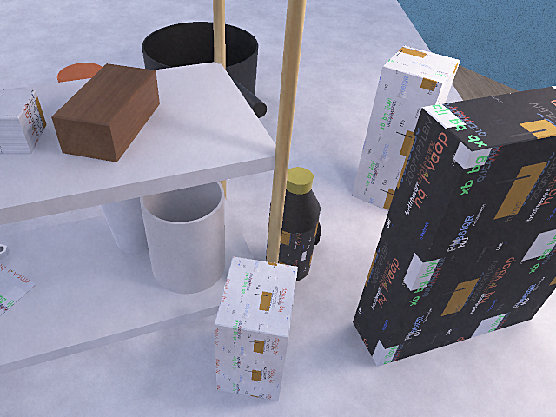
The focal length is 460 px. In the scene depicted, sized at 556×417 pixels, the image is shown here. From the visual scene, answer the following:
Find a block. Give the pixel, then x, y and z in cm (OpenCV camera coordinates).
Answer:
[107, 112], at (-13.8, -7.8, 36.5)

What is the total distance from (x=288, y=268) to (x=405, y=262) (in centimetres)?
10.3

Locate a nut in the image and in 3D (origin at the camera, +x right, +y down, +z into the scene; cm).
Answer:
(0, 248), at (-34.2, 5.0, 54.6)

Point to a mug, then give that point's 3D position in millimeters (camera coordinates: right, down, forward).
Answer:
[186,243], at (-94, 36, 467)

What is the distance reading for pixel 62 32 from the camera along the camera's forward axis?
1062mm

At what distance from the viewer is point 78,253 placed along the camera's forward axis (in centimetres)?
55.5

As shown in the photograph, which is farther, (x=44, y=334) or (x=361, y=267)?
(x=361, y=267)

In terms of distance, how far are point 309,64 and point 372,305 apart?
2.208ft

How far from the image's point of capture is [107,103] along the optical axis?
374mm

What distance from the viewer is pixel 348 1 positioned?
1316 mm

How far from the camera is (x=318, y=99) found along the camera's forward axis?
901 mm

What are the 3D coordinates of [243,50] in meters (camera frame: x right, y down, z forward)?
(-0.065, -0.296, 0.862)

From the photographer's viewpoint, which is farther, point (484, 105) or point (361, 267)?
point (361, 267)

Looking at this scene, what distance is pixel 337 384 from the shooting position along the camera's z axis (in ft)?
1.56

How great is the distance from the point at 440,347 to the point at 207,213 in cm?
30.2

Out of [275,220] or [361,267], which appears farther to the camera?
[361,267]

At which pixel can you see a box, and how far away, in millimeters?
[489, 215], 367 millimeters

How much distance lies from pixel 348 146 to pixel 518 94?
0.43m

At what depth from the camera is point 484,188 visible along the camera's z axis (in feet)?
1.11

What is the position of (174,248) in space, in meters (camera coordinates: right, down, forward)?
(-0.108, 0.041, 0.471)

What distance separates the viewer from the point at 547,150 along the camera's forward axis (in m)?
0.34
